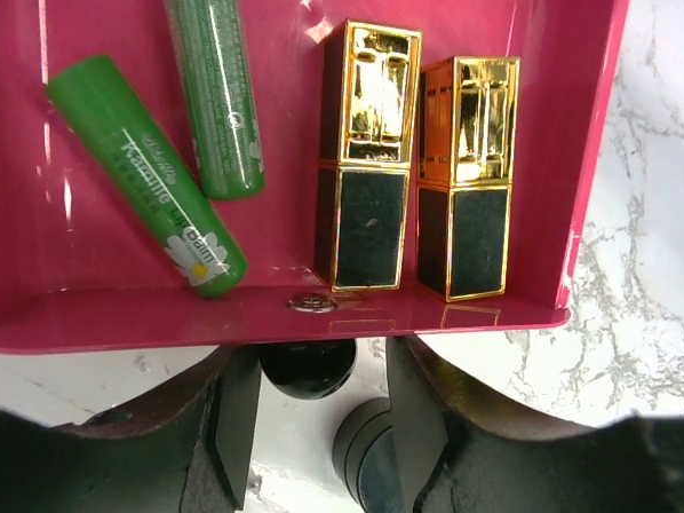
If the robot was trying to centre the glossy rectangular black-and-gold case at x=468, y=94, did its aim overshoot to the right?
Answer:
No
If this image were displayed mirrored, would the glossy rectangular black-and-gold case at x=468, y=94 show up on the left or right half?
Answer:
Left
